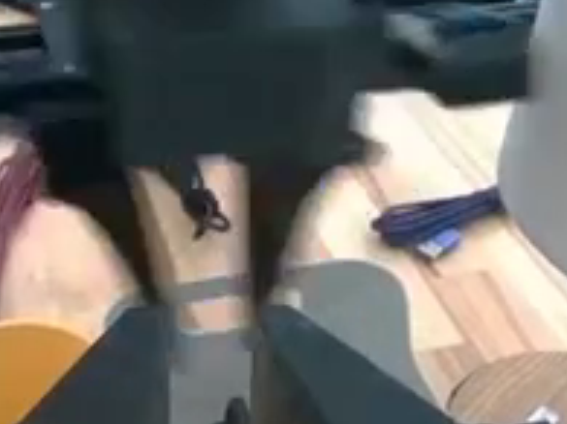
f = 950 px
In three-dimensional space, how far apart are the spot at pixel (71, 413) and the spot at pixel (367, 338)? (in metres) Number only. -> 0.381
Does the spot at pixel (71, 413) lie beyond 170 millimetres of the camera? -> Nope
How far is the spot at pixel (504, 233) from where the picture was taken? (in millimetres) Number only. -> 602
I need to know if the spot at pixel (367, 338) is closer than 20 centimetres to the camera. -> Nope
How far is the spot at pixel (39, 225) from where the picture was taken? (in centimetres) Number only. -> 56.9
